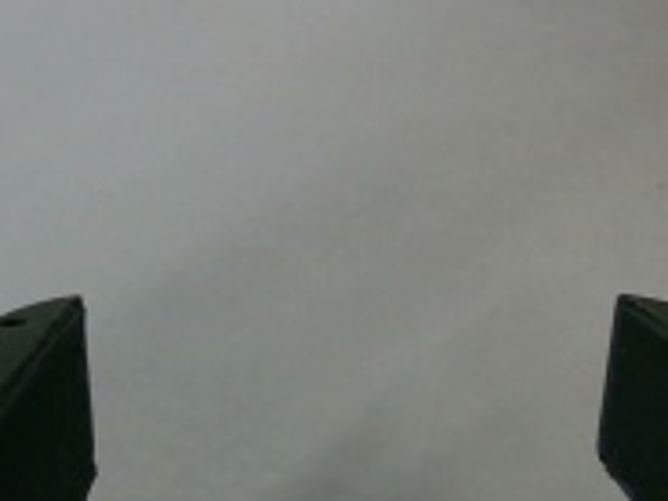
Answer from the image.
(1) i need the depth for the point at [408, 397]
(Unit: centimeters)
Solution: 15 cm.
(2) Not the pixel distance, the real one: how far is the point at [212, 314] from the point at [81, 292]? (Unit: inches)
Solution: 1 in.
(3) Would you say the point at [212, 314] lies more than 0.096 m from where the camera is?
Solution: Yep.
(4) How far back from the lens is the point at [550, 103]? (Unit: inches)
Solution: 7 in.
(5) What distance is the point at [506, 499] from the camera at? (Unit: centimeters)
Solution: 14 cm.
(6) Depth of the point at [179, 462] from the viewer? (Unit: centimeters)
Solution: 14 cm.
